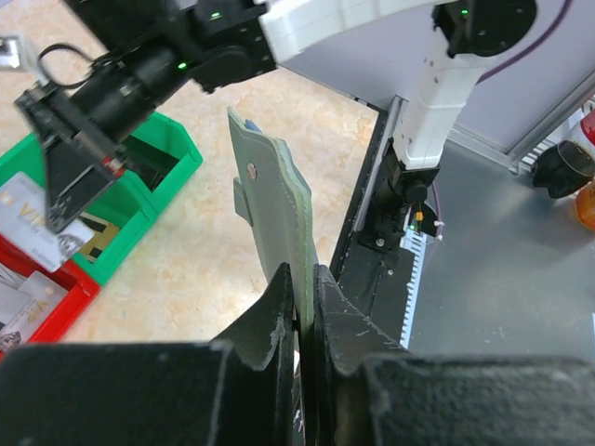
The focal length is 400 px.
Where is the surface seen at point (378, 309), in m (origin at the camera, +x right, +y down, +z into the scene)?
(0.121, 0.129, 0.596)

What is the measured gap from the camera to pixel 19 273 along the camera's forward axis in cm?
48.5

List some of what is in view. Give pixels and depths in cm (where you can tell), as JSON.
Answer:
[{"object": "pale grey-green card holder", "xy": [271, 204]}, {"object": "thin silvery card", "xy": [11, 206], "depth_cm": 36.6}]

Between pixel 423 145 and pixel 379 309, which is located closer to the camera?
pixel 423 145

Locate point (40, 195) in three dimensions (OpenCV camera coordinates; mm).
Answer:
(-239, -26, 375)

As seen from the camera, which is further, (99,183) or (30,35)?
(30,35)

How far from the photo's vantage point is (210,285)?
554mm

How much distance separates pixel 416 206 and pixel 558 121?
0.35 meters

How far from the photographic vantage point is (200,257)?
1.871ft

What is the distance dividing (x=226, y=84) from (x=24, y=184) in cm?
20.6

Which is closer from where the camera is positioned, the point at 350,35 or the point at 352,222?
the point at 352,222

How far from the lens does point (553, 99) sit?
0.77 metres

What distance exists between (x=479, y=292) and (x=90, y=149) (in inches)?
23.97

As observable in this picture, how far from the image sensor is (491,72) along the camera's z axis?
2.508 feet

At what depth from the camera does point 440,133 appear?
518 millimetres

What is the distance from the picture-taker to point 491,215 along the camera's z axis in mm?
776

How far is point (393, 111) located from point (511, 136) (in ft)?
0.86

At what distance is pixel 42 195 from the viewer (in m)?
0.38
